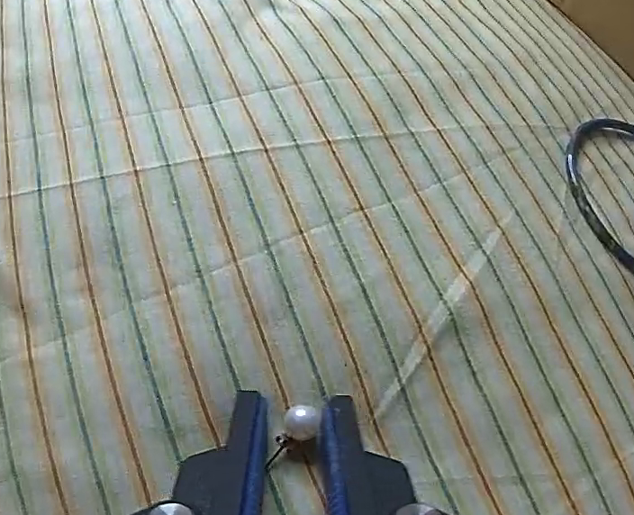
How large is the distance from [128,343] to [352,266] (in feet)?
0.19

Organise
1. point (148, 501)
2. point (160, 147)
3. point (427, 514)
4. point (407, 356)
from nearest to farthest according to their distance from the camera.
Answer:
point (427, 514)
point (148, 501)
point (407, 356)
point (160, 147)

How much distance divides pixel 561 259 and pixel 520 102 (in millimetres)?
66

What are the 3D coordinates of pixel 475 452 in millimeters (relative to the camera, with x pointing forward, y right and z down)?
(122, 38, 46)

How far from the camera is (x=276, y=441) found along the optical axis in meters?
0.12

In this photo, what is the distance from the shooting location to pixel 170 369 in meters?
0.12

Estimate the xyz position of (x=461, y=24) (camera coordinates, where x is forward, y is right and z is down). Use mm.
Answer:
(208, 60, -95)

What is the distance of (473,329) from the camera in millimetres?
138

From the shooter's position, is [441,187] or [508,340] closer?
[508,340]

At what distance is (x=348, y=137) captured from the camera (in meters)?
0.17

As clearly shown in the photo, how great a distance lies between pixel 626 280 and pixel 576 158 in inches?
1.89

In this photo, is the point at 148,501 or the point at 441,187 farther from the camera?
the point at 441,187

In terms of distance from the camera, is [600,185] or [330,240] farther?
[600,185]

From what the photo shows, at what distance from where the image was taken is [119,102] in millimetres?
162

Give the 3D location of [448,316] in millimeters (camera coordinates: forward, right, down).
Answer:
(139, 34, 15)

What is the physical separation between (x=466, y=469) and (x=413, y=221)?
0.07m

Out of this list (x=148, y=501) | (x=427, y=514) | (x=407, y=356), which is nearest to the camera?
(x=427, y=514)

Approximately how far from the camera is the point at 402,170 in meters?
0.16

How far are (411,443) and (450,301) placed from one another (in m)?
0.04

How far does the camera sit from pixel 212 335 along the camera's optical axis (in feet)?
0.42

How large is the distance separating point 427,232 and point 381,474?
7.6cm

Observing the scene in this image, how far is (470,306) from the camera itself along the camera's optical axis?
0.464ft

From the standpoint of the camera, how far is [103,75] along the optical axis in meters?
0.17
